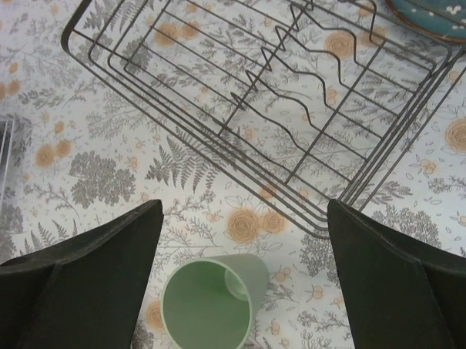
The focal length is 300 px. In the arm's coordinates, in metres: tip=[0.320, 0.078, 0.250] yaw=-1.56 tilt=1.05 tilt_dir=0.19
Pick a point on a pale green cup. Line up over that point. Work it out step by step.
Pale green cup: at (212, 295)
Spot straight below the gripper: (302, 211)
Offset right in the picture ≈ -0.095 m
Offset up in the picture ≈ -0.095 m
Picture right, in the arm's axes = (cos(yaw), sin(yaw)) = (cos(-1.56), sin(-1.56)) = (0.011, -1.000)
Picture up, in the arm's axes = (-sin(yaw), cos(yaw)) = (1.000, 0.011)
Move = offset right * picture right + offset up * picture up = -0.095 * (0.011, -1.000) + (-0.095) * (1.000, 0.011) = (-0.096, 0.094) m
New position = tip + move = (0.320, 0.078) + (-0.096, 0.094) = (0.224, 0.172) m
Length of the move = sqrt((-0.096)^2 + 0.094^2) = 0.134 m
Lined up before the move (within 0.02 m)? 0.134 >= 0.02, so no
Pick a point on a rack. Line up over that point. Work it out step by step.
Rack: at (291, 83)
Spot straight below the gripper: (302, 211)
Offset right in the picture ≈ -0.009 m
Offset up in the picture ≈ 0.167 m
Picture right, in the arm's axes = (cos(yaw), sin(yaw)) = (cos(-1.56), sin(-1.56)) = (0.011, -1.000)
Picture up, in the arm's axes = (-sin(yaw), cos(yaw)) = (1.000, 0.011)
Move = offset right * picture right + offset up * picture up = -0.009 * (0.011, -1.000) + 0.167 * (1.000, 0.011) = (0.167, 0.011) m
New position = tip + move = (0.320, 0.078) + (0.167, 0.011) = (0.487, 0.089) m
Length of the move = sqrt(0.167^2 + 0.011^2) = 0.167 m
Lined up before the move (within 0.02 m)? 0.167 >= 0.02, so no
